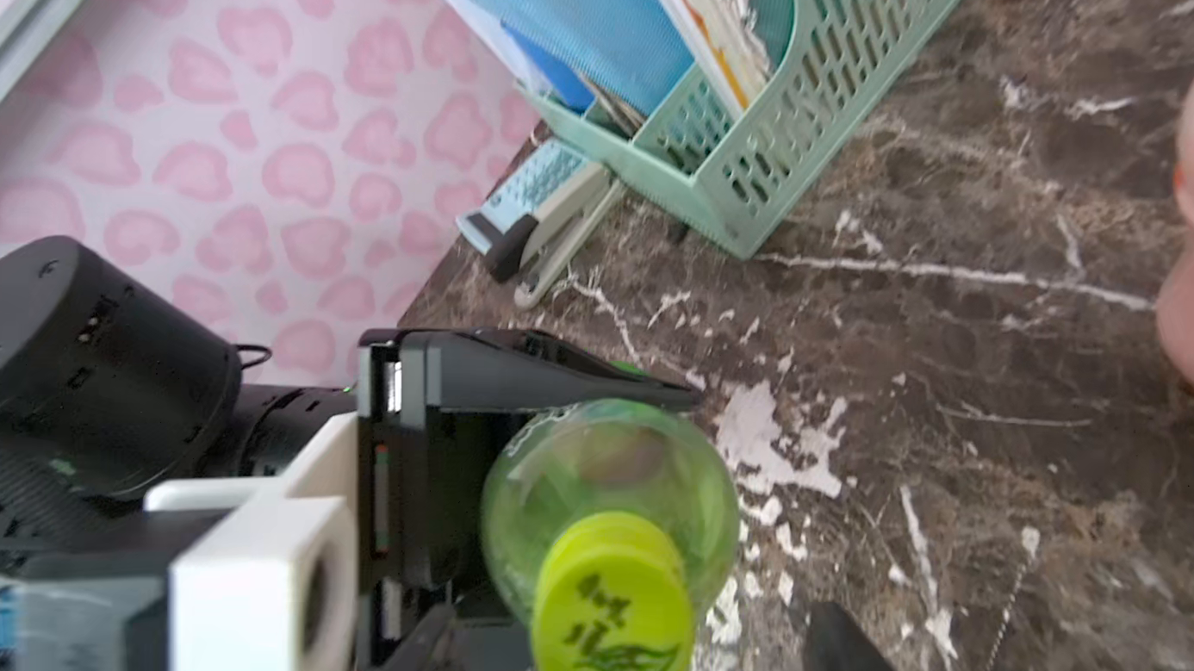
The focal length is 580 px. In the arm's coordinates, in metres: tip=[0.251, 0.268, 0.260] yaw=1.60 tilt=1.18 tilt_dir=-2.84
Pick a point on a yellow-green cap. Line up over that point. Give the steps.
Yellow-green cap: pixel (615, 635)
Going straight down, the gripper lands at: (652, 643)
Gap right in the image ≈ -0.006 m
Gap up in the image ≈ 0.001 m
Image right, in the arm's axes = (cos(yaw), sin(yaw)) = (cos(1.60), sin(1.60)) = (-0.029, 1.000)
Image up, in the arm's axes = (-sin(yaw), cos(yaw)) = (-1.000, -0.029)
Move = gap right × image right + gap up × image up = -0.006 × (-0.029, 1.000) + 0.001 × (-1.000, -0.029) = (-0.001, -0.006) m
New position = tip + move = (0.251, 0.268) + (-0.001, -0.006) = (0.250, 0.262) m
Distance to move = √((-0.001)² + (-0.006)²) = 0.006 m
Lined up before moving (within 0.02 m)? 0.006 < 0.02, so yes
